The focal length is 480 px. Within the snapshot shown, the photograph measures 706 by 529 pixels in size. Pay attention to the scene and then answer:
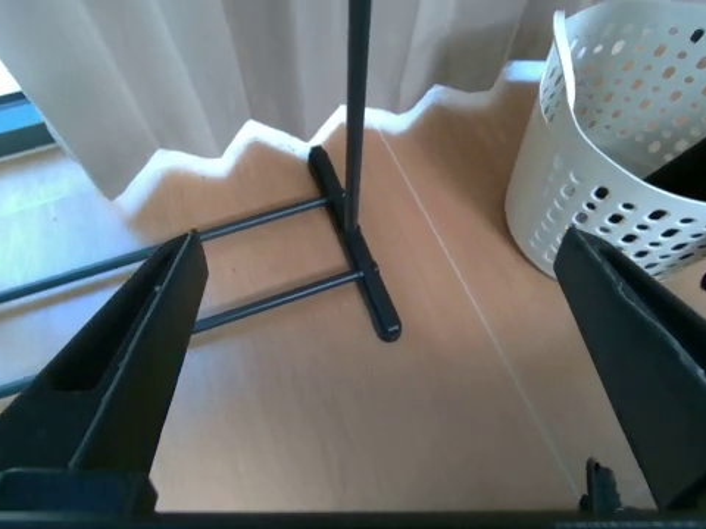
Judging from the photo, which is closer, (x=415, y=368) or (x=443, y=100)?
(x=415, y=368)

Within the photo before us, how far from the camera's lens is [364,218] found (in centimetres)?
92.2

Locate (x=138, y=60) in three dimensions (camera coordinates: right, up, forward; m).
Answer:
(-0.331, 0.315, 0.735)

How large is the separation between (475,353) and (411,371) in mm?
114

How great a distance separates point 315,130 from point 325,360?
45.9cm

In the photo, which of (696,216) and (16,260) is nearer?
(696,216)

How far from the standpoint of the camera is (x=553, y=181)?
67.8cm

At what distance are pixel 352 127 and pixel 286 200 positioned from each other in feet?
1.118

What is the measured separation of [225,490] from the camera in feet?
2.294

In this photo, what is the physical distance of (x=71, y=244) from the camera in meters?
0.877

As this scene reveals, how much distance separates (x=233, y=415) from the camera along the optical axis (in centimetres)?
74.9

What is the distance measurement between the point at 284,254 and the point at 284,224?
0.067m

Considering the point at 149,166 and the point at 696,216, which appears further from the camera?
the point at 149,166

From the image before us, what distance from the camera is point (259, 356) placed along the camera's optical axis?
2.602 ft

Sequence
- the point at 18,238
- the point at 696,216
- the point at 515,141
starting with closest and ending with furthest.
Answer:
1. the point at 696,216
2. the point at 18,238
3. the point at 515,141

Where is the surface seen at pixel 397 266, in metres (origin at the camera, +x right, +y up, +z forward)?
(0.081, -0.004, 0.876)

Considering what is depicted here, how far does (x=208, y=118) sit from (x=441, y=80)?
0.490m

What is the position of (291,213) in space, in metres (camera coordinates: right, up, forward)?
(-0.115, 0.095, 0.900)

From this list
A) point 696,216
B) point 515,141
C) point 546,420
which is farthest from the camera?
point 515,141

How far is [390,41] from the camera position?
2.796 ft

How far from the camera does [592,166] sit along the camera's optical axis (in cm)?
59.5

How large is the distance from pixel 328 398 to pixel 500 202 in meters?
0.505

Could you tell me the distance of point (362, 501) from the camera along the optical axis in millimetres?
688
